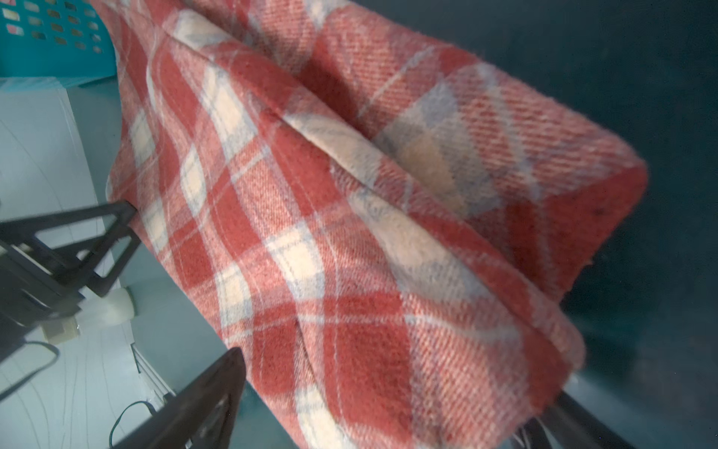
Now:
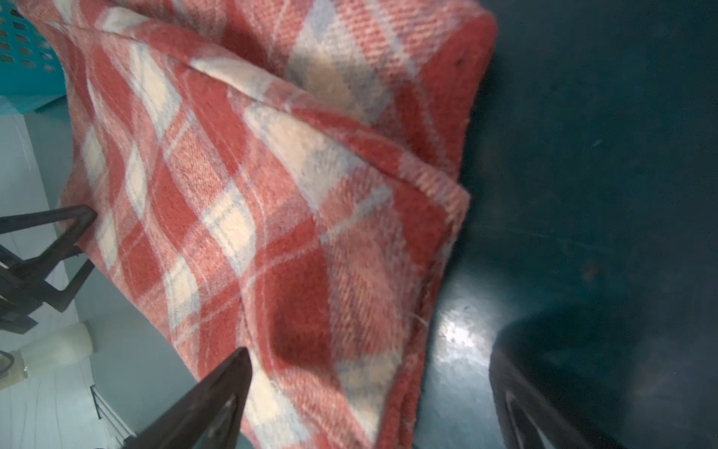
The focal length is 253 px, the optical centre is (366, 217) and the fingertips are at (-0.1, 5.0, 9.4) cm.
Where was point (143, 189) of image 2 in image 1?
[201, 192]
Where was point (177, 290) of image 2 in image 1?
[228, 291]
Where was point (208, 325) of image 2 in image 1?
[261, 335]
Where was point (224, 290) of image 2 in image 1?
[278, 306]
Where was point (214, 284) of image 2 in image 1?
[268, 298]
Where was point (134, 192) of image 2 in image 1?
[190, 191]
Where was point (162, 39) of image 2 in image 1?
[247, 75]
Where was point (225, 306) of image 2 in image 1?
[279, 322]
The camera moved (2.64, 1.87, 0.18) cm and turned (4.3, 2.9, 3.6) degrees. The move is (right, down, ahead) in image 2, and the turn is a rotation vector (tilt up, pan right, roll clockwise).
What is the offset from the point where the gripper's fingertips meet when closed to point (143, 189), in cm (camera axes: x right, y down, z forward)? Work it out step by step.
Match in image 1: (201, 192)
Lens distortion: small
With the camera's turn undone = (201, 192) rotated by (-4.3, -2.9, -3.6) degrees = (182, 222)
Disparity in x = 182 − 143 = 39 px
Pixels from centre = 182 − 366 = -184 px
Depth = (focal length × move right − pixels from centre × move ahead) / disparity = (253 × 2.64 − (-184) × 0.18) / 39 = (667.92 − (-33.12)) / 39 = 701.04 / 39 = 18.0 cm
Right of the camera ≈ -16.0 cm
Down from the camera ≈ -1.9 cm
Offset = (right, down, depth) − fingertips = (-16.0, -1.9, 18.0) − (-0.1, 5.0, 9.4) = (-15.9, -6.9, 8.6) cm
Would closing now pinch that exact spot? no
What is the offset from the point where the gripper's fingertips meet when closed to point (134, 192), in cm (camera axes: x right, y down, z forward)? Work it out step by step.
Match in image 1: (190, 191)
Lens distortion: small
With the camera's turn undone = (190, 191) rotated by (-4.3, -2.9, -3.6) degrees = (170, 221)
Disparity in x = 170 − 134 = 36 px
Pixels from centre = 170 − 366 = -196 px
Depth = (focal length × move right − pixels from centre × move ahead) / disparity = (253 × 2.64 − (-196) × 0.18) / 36 = (667.92 − (-35.28)) / 36 = 703.2 / 36 = 19.5 cm
Right of the camera ≈ -18.0 cm
Down from the camera ≈ -1.8 cm
Offset = (right, down, depth) − fingertips = (-18.0, -1.8, 19.5) − (-0.1, 5.0, 9.4) = (-17.9, -6.8, 10.1) cm
Would closing now pinch that exact spot? no
